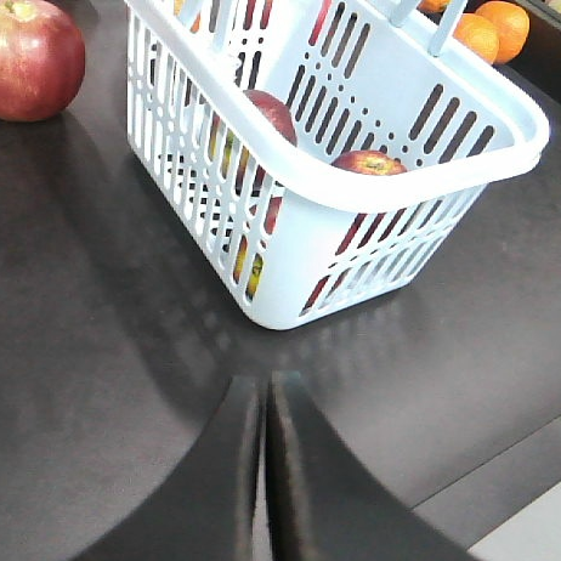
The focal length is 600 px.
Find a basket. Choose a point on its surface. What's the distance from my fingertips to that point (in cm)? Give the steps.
Where the fingertips would meet: at (263, 420), depth ≈ 12.0 cm
Basket: at (374, 78), depth ≈ 45.6 cm
Ahead = object depth − fingertip depth = 45.6 − 12.0 = 33.6 cm
Right of the fingertips ≈ 8.5 cm
Down from the fingertips ≈ -17.6 cm
Total distance = √(ahead² + right² + down²) = √(33.6² + 8.5² + (-17.6)²) = 38.9 cm
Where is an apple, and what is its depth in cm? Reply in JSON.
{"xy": [16, 49], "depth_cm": 42.5}
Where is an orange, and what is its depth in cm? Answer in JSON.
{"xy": [510, 17], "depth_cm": 73.0}
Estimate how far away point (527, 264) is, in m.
0.52
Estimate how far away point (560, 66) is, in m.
0.74
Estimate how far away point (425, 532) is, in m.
0.07
